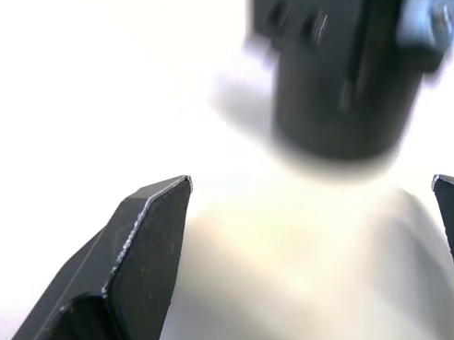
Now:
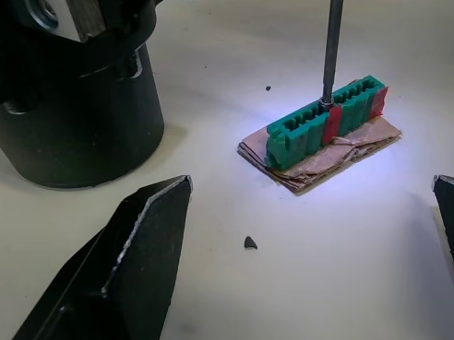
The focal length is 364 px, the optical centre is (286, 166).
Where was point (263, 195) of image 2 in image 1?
out of view
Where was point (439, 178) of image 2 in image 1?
on the gripper
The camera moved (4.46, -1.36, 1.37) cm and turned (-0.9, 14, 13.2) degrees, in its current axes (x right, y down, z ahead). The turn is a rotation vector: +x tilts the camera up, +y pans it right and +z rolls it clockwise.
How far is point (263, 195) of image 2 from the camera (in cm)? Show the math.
In image 1: out of view, so can't triangulate
Depth by eye ≈ 11.1 cm
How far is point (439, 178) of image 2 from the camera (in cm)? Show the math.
In image 1: it moves with the camera, so can't triangulate
Depth by eye ≈ 9.5 cm
